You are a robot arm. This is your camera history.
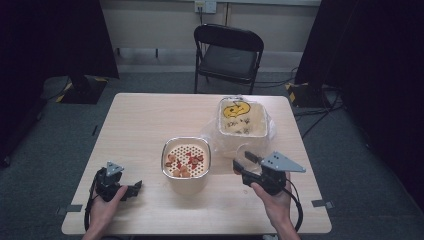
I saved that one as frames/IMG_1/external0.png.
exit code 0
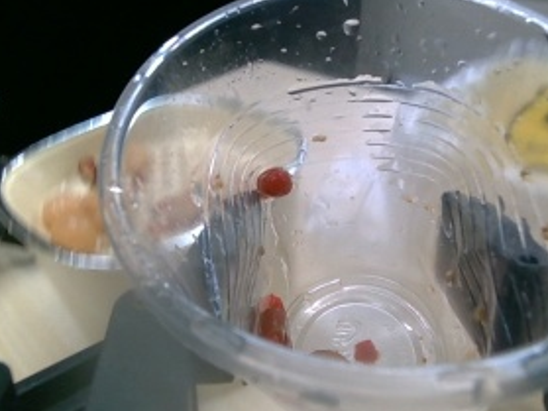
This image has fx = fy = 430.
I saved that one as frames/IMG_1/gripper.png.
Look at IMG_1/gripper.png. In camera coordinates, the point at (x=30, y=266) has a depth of 372 millimetres.
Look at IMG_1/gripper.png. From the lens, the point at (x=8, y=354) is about 307 millimetres away.
